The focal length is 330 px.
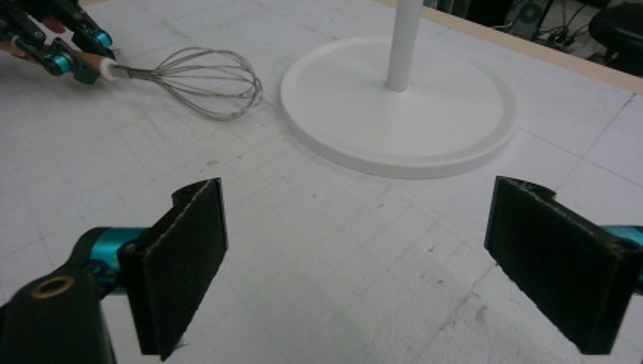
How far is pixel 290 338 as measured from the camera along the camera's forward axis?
161 mm

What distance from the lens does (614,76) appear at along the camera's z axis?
0.33 metres

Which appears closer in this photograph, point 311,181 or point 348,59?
point 311,181

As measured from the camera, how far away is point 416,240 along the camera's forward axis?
0.20 metres

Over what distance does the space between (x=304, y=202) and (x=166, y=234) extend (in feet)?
0.49

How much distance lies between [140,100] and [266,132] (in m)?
0.13

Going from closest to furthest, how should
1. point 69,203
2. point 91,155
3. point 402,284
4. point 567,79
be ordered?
point 402,284 < point 69,203 < point 91,155 < point 567,79

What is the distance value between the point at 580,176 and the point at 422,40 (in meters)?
0.21

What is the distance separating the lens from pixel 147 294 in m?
0.06

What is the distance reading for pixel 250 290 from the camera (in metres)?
0.18

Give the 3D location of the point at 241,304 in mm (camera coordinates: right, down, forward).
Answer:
(-42, 64, 173)

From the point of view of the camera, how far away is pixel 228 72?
33.7 cm

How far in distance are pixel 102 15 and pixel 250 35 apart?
0.726 feet

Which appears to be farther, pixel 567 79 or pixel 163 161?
pixel 567 79

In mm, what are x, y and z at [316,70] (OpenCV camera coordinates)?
(-5, -107, 316)

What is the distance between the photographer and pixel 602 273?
6.4 cm

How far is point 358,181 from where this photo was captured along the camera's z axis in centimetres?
23.2

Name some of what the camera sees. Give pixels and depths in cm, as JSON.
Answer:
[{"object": "whisk", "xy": [199, 81], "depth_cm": 32.5}]
